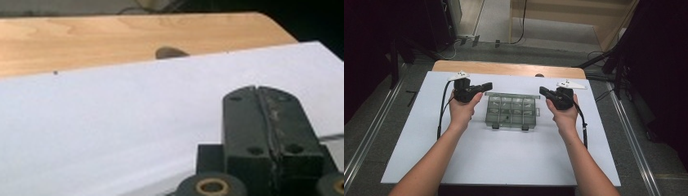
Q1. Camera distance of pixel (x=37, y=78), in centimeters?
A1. ~32.0 cm

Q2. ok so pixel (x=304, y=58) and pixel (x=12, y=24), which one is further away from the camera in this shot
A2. pixel (x=304, y=58)

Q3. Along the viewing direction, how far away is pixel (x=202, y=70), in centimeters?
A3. ~41.4 cm

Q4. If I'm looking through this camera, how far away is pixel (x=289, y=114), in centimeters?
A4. ~10.1 cm

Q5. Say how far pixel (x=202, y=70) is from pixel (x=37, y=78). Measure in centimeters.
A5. ~16.1 cm

